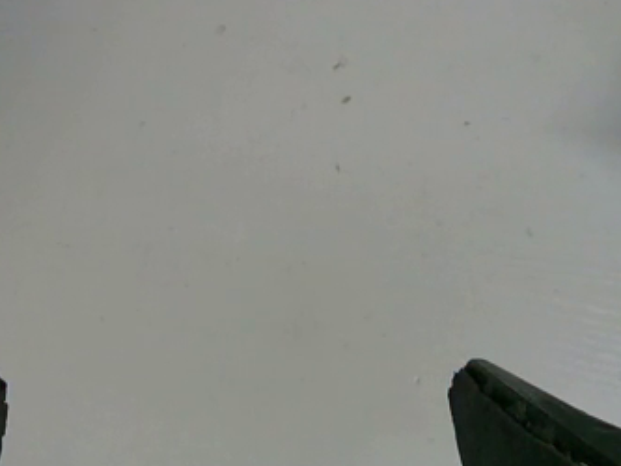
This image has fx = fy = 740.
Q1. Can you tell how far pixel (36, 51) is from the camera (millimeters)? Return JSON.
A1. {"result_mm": 506}

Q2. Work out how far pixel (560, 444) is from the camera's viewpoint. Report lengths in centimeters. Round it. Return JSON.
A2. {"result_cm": 10}

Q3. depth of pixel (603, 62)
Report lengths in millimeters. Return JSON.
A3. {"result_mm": 409}

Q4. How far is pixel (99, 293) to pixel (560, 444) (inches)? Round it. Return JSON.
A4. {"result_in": 13}

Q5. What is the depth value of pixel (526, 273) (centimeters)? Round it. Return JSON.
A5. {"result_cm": 36}

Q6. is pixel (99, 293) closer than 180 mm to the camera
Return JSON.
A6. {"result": false}

